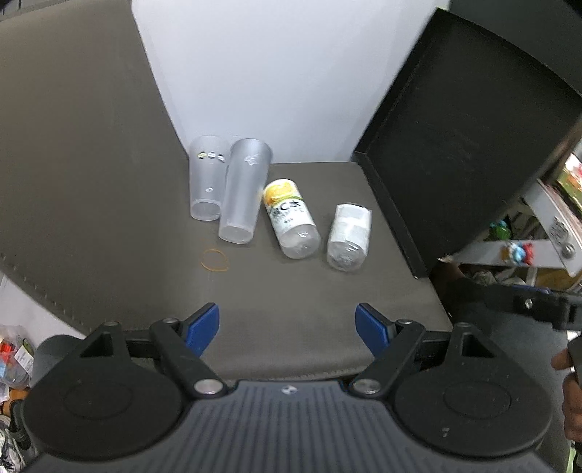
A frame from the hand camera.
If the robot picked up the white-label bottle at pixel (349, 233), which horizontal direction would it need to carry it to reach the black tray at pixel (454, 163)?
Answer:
right
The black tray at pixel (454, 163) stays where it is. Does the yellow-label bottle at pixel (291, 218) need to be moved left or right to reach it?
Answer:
right
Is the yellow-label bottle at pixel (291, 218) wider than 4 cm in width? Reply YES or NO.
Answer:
YES
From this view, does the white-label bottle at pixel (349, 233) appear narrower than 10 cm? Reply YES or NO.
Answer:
YES
